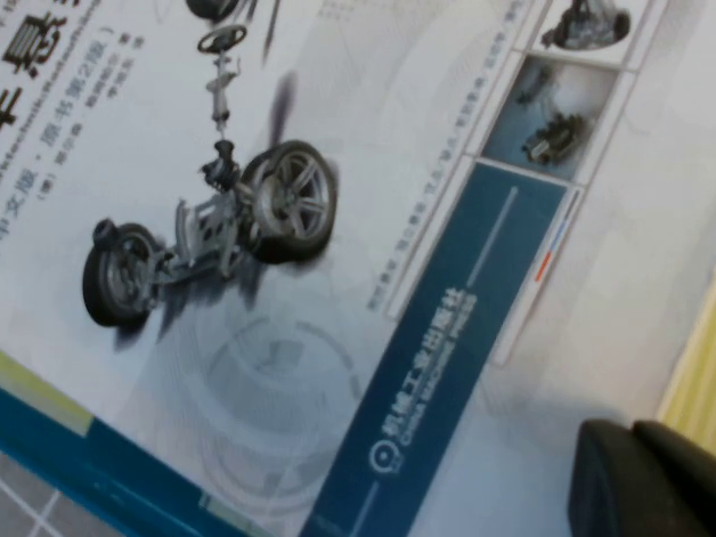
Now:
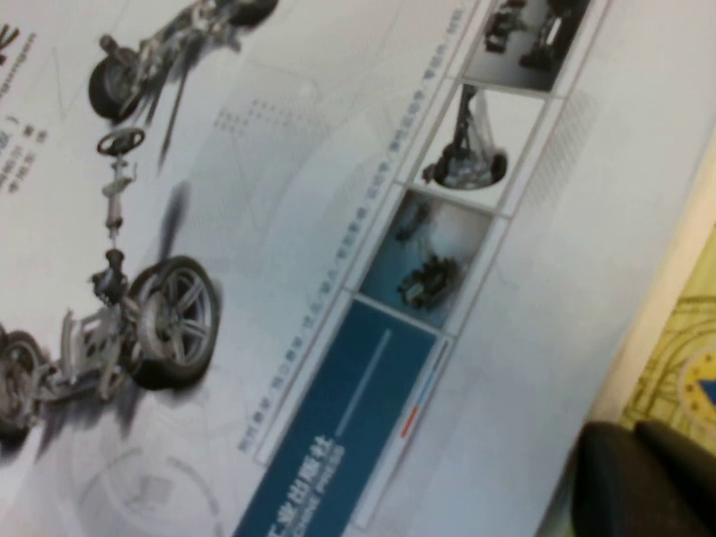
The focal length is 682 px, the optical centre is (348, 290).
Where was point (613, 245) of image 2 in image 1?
out of view
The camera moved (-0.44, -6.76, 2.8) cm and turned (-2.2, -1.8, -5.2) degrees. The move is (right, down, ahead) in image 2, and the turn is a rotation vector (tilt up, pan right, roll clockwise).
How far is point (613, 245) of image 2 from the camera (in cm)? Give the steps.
In image 1: out of view, so can't triangulate
Estimated depth ≈ 11.7 cm
